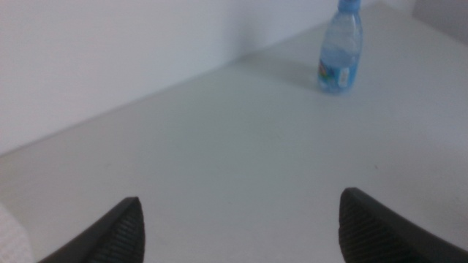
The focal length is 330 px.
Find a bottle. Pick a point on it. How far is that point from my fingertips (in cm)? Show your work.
Where the fingertips would meet: at (247, 212), depth ~ 11.9 cm
Bottle: at (341, 44), depth ~ 53.0 cm
Ahead = object depth - fingertip depth = 53.0 - 11.9 = 41.1 cm
Right of the fingertips ~ 16.2 cm
Down from the fingertips ~ -16.9 cm
Straight-line distance = sqrt(ahead**2 + right**2 + down**2) = sqrt(41.1**2 + 16.2**2 + (-16.9)**2) = 47.3 cm
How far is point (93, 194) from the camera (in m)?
0.487
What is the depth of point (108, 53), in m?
0.538
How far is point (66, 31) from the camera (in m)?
0.482
